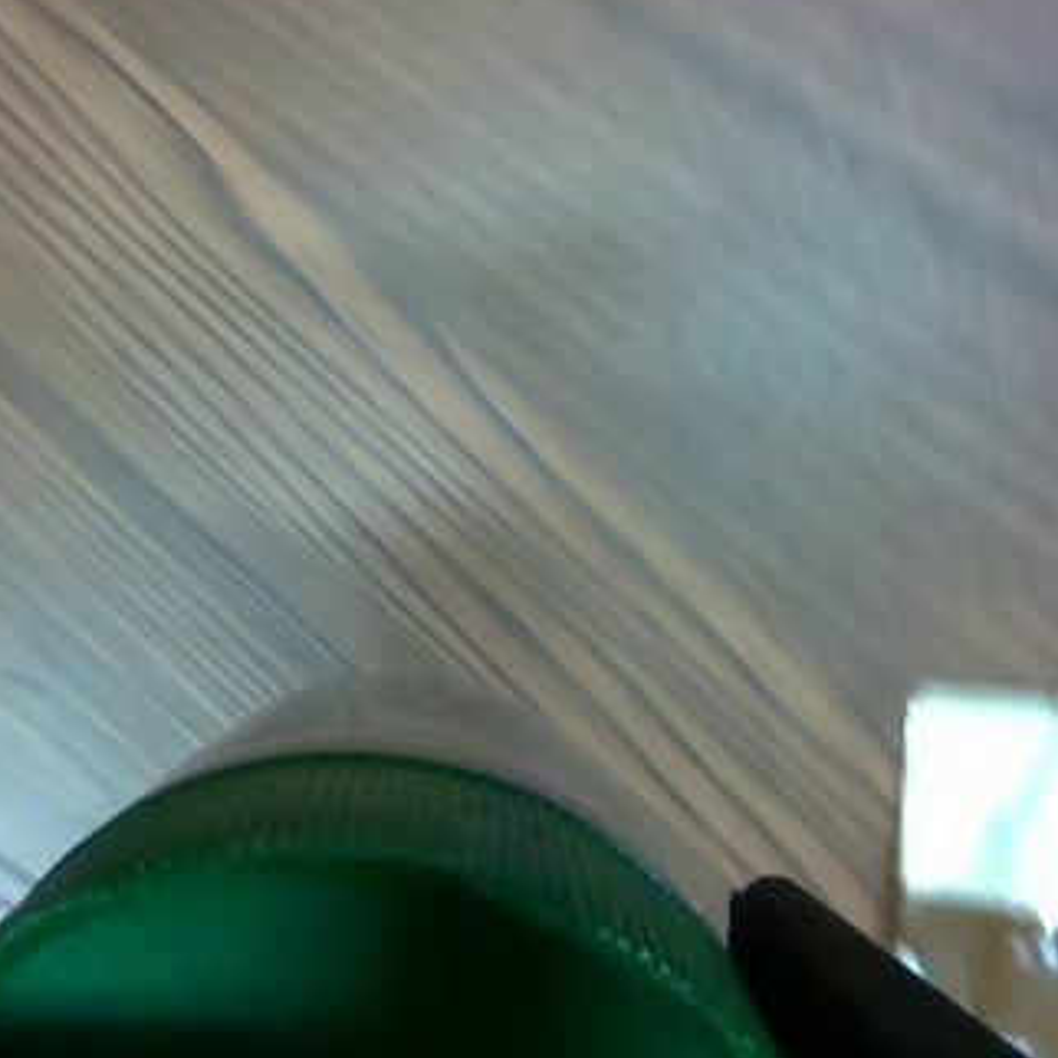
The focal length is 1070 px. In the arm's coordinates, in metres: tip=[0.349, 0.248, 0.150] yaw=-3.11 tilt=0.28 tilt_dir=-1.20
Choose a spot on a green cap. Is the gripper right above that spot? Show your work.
Green cap: pixel (349, 944)
Going straight down, the gripper lands at: (439, 580)
Offset right in the image ≈ 0.002 m
Offset up in the image ≈ 0.015 m, after correcting for the viewing angle (in raw pixels, the point is below the landing spot)
Image right, in the arm's axes = (cos(yaw), sin(yaw)) = (cos(-3.11), sin(-3.11)) = (-1.000, -0.032)
Image up, in the arm's axes = (-sin(yaw), cos(yaw)) = (0.032, -1.000)
Move = offset right × image right + offset up × image up = 0.002 × (-1.000, -0.032) + 0.015 × (0.032, -1.000) = (-0.002, -0.015) m
New position = tip + move = (0.349, 0.248) + (-0.002, -0.015) = (0.347, 0.233) m
Distance to move = √((-0.002)² + (-0.015)²) = 0.015 m
Lined up (within 0.02 m)? 0.015 < 0.02, so yes
